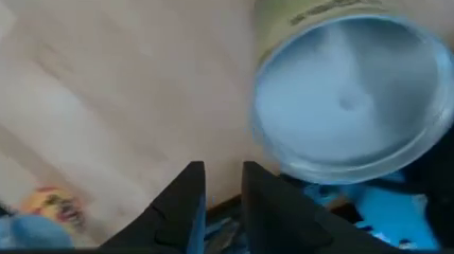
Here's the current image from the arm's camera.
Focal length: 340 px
Which way is the can at <359, 79> from the fingertips, left or right, and how far?
=> right by 51 mm
Need the vertical delta between the gripper's pointing axis and the can at <359, 79> in gripper coordinates.
=> up by 22 mm
In the approach direction, what's the distance between the fingertips and the can at <359, 79>?
=> 29 mm
